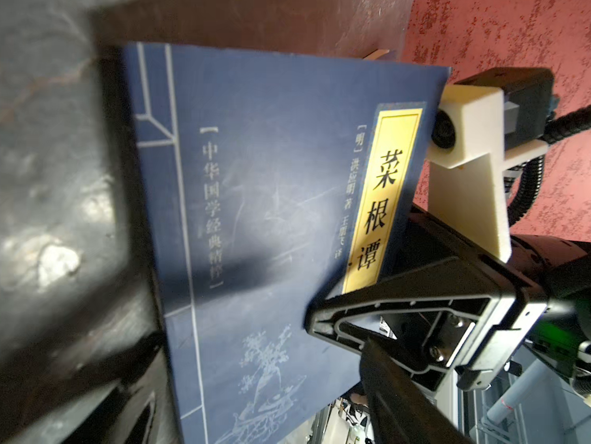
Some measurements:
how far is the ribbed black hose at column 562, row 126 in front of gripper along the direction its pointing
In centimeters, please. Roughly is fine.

Approx. 7 centimeters.

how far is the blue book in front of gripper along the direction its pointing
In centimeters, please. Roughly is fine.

Approx. 2 centimeters.

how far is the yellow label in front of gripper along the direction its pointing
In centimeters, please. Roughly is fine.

Approx. 5 centimeters.

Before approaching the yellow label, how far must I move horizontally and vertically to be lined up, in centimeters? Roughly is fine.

Right: 6 centimeters, then up: 7 centimeters.

